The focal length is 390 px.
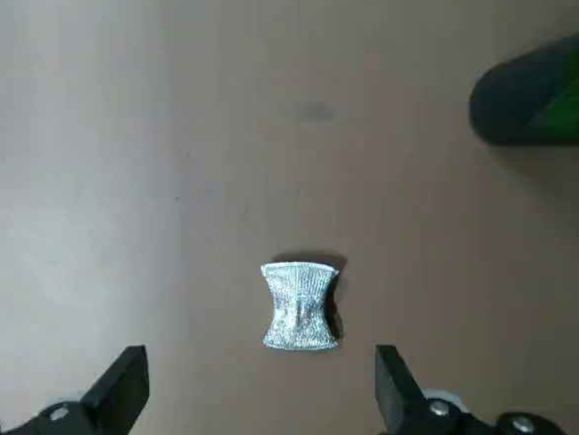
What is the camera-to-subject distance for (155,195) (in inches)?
18.09

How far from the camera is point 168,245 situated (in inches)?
18.52

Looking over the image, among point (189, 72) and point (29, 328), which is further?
point (29, 328)

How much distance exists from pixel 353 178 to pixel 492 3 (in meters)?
0.243

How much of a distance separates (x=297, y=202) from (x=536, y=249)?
0.297 m

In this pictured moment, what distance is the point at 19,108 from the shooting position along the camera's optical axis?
0.442m

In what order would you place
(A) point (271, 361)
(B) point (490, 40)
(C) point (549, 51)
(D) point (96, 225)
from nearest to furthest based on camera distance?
(C) point (549, 51) < (B) point (490, 40) < (D) point (96, 225) < (A) point (271, 361)

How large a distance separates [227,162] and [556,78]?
0.329 metres

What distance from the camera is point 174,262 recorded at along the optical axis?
1.555 feet

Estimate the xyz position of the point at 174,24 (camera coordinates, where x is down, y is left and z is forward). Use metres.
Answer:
(-0.216, 0.129, 0.426)

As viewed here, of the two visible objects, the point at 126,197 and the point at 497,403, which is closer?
the point at 126,197

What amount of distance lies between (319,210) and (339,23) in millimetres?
212

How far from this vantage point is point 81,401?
10.4 centimetres

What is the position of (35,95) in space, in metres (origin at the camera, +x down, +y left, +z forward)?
(-0.142, 0.295, 0.439)

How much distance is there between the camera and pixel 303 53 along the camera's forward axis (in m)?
0.431

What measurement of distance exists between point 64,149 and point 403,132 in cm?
39.9

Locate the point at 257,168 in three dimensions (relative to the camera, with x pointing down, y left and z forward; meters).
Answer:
(-0.057, 0.038, 0.454)

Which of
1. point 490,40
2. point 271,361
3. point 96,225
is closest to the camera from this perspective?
point 490,40

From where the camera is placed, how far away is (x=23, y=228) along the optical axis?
46.7 cm

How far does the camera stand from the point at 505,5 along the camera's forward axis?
421mm

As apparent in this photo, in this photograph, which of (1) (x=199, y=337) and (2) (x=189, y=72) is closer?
(2) (x=189, y=72)

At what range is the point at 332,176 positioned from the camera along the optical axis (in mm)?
455

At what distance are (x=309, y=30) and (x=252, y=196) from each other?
19.8 centimetres
